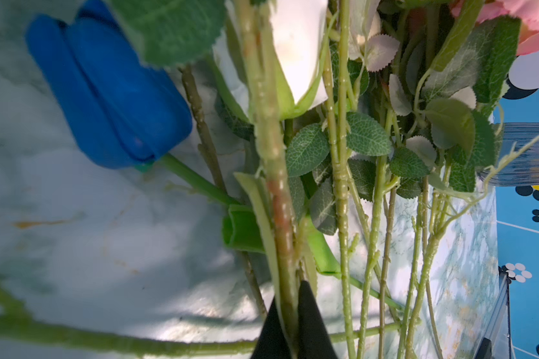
For alignment with the green stem near (198, 182), the direction of travel is left.
Along the gripper's pointing direction, the green stem near (198, 182) lies ahead of the fingertips by 2.3 cm.
From the wrist cam's viewpoint, getting the tool on the green stem near (198, 182) means going up.
